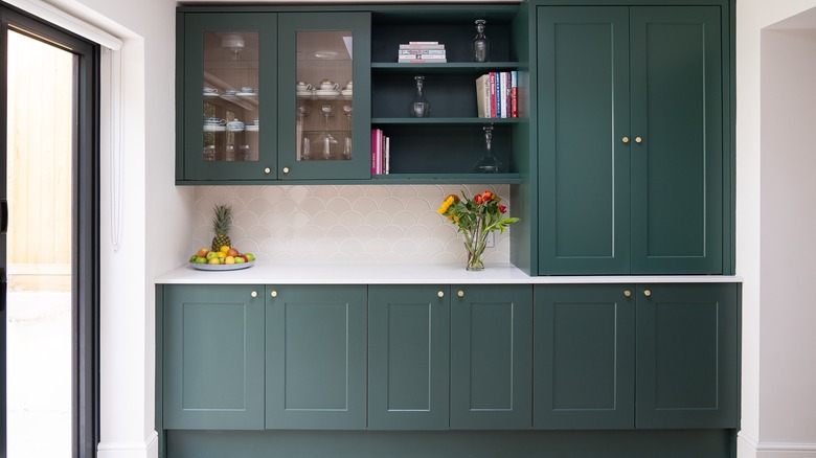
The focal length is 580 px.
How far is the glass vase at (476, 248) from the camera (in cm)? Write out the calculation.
Endpoints: (481, 220), (472, 271)
Physical size ≈ 28.0 cm
Size in the image = √((481 - 472)² + (271 - 220)²) = 52 px
Depth = focal length · physical size / size in the image = 580 · 28.0 / 52 = 312.3 cm
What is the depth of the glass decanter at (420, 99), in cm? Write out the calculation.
Endpoints: (420, 75), (420, 117)
Physical size ≈ 23.1 cm
Size in the image = 117 - 75 = 42 px
Depth = focal length · physical size / size in the image = 580 · 23.1 / 42 = 319.0 cm
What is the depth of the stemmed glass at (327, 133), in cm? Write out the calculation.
Endpoints: (329, 104), (329, 159)
Physical size ≈ 29.3 cm
Size in the image = 159 - 104 = 55 px
Depth = focal length · physical size / size in the image = 580 · 29.3 / 55 = 309.0 cm
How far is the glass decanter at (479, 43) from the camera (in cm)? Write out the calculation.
Endpoints: (481, 19), (481, 62)
Physical size ≈ 23.5 cm
Size in the image = 62 - 19 = 43 px
Depth = focal length · physical size / size in the image = 580 · 23.5 / 43 = 317.0 cm
